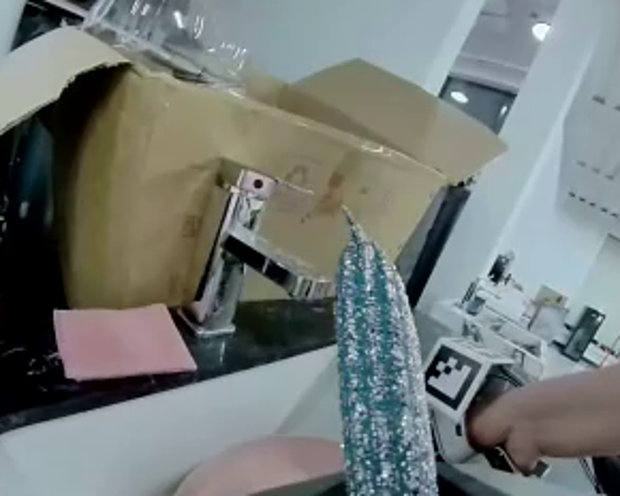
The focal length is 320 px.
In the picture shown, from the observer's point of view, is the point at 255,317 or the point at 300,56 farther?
the point at 300,56

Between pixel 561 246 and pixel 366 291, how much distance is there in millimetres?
5628

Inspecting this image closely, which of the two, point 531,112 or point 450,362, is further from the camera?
point 531,112

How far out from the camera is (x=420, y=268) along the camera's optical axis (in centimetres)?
166.6

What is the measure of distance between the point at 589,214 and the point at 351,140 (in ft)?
18.034

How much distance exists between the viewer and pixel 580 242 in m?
3.930

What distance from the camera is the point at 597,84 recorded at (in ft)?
6.523

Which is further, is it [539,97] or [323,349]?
[539,97]

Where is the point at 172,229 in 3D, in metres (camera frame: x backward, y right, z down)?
(-0.330, -0.139, -0.020)

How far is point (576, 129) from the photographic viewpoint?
2730mm

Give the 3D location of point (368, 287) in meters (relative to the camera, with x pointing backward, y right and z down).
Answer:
(-0.093, 0.017, 0.011)

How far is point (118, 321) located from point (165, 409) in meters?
0.098

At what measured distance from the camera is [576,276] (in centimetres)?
392.5

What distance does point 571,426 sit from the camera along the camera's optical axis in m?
0.184

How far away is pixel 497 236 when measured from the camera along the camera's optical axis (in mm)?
1414

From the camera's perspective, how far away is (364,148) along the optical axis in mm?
427

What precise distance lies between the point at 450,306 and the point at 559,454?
97.4 cm

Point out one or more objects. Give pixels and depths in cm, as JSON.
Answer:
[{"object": "cardboard box", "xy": [180, 155], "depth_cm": 29.9}, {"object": "pink cloth", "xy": [127, 341], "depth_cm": 26.9}, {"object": "metal faucet", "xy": [242, 238], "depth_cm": 30.9}, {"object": "glittery silver scrubber", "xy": [385, 454], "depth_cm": 6.6}]
